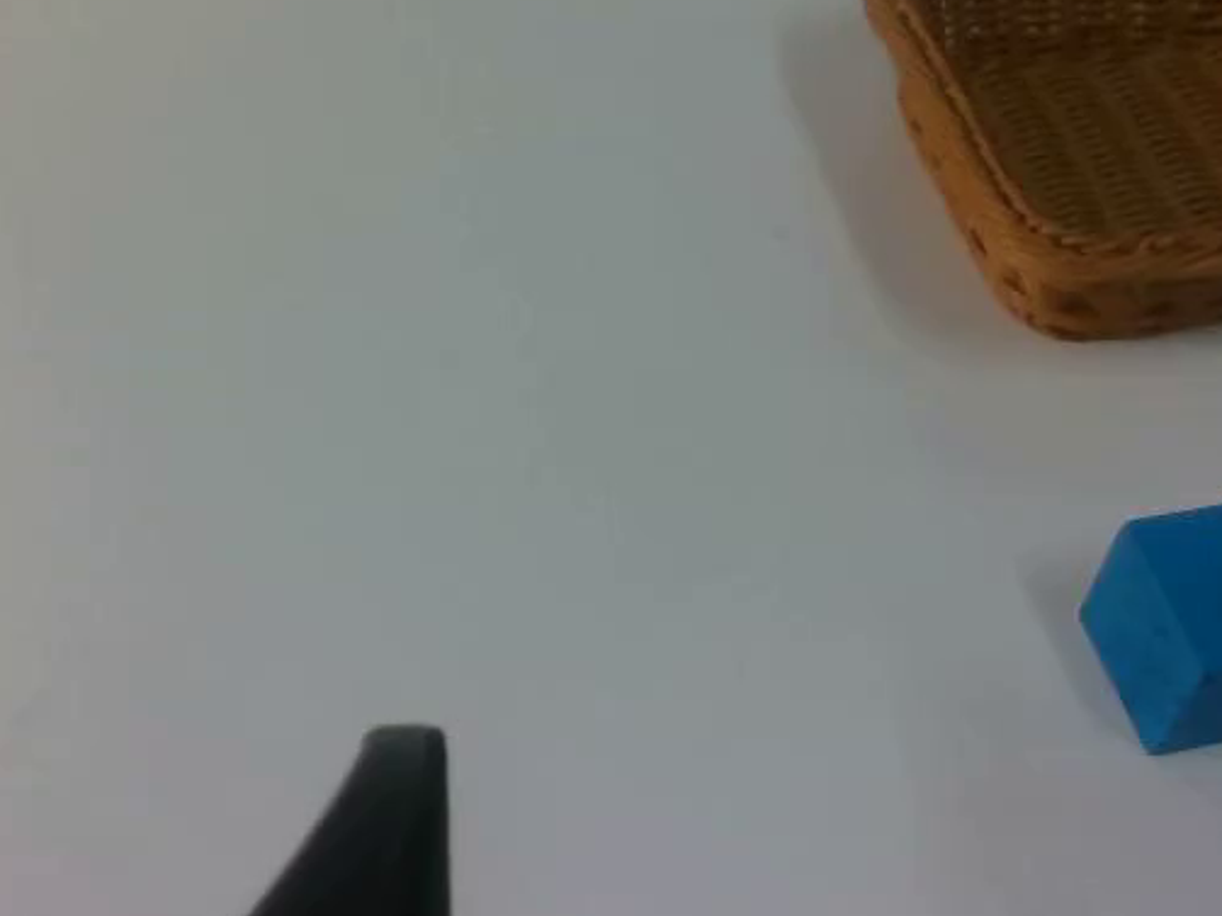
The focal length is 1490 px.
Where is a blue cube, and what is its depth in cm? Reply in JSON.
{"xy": [1167, 613], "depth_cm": 40.6}
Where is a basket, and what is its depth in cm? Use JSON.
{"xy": [1070, 37], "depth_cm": 60.6}
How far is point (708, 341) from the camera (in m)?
0.532
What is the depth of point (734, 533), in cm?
47.9
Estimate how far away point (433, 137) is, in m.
0.607
